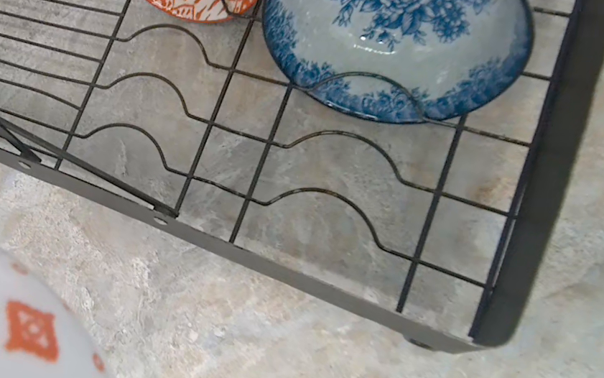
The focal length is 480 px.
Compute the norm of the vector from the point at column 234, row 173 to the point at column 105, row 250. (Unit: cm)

9.9 centimetres.

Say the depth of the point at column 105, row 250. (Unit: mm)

304 millimetres.

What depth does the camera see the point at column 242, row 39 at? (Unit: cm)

34.3 centimetres.

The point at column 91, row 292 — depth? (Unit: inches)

11.6 inches.

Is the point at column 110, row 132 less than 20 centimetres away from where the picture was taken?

No.

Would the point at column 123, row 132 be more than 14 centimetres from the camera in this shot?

Yes.

